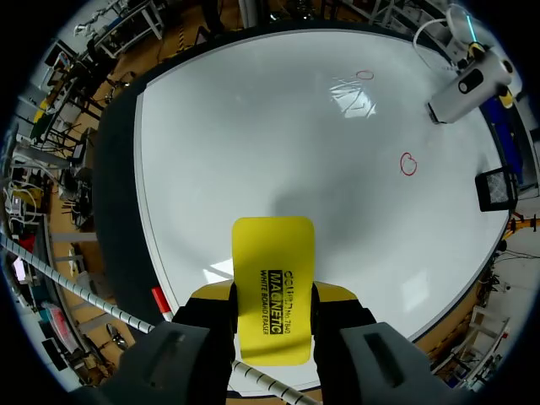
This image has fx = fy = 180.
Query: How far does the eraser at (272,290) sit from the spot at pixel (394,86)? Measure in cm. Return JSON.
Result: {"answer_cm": 33.3}
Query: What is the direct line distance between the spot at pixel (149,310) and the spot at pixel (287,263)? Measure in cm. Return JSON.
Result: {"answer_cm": 24.4}
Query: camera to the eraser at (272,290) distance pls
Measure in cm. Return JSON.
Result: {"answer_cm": 9.1}
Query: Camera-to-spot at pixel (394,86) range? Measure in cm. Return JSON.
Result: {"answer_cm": 19.3}
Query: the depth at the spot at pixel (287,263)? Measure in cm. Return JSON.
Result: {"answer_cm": 9.4}
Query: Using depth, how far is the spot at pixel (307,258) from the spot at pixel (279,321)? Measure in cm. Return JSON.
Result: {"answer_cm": 4.2}
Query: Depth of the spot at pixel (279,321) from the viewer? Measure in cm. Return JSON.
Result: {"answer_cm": 8.8}
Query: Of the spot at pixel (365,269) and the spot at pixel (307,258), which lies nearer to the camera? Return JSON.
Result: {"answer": "spot at pixel (307,258)"}
